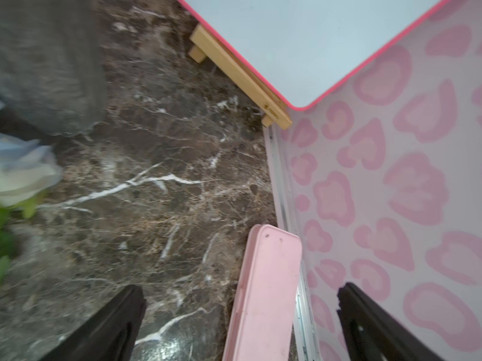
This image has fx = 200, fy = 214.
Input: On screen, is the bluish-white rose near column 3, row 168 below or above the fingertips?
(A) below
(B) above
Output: (B) above
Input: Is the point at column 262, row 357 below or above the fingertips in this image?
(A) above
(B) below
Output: (B) below
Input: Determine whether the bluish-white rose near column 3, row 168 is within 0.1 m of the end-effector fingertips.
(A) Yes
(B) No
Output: (B) No
